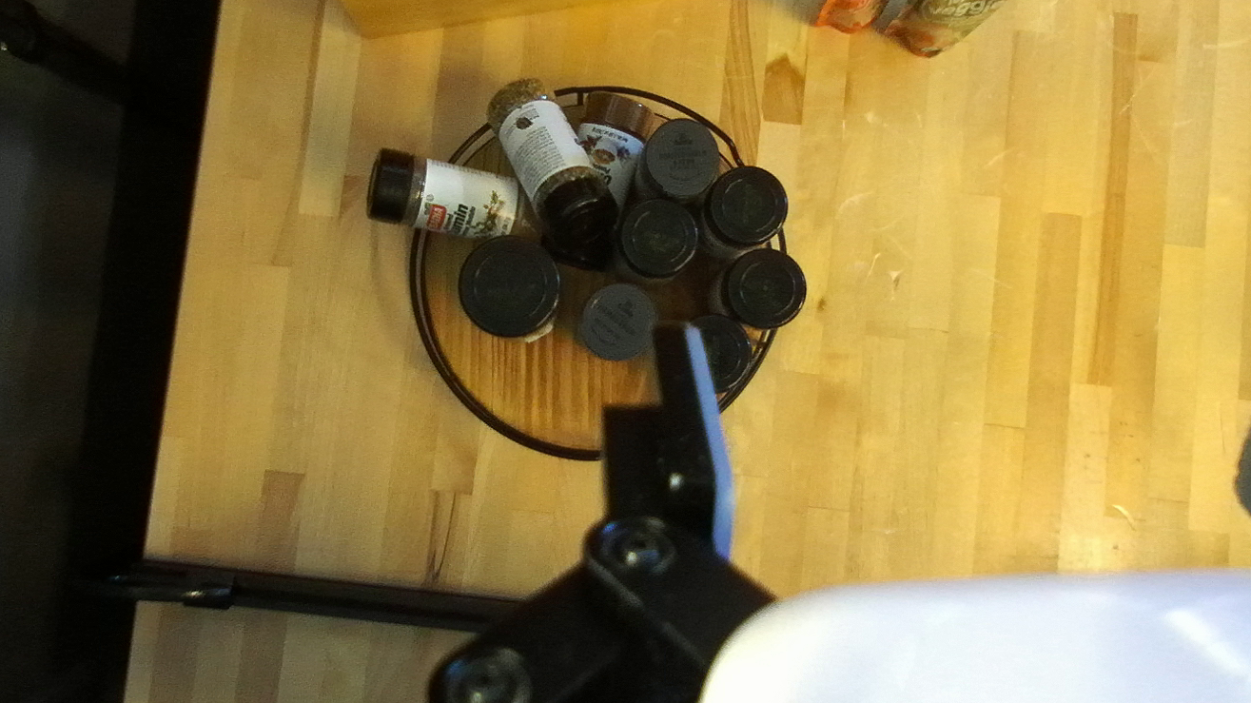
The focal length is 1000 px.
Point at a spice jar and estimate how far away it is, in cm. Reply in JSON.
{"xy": [561, 181], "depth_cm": 57.1}
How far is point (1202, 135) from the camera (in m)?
0.69
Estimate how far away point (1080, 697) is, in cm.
7.0
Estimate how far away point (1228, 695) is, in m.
0.07
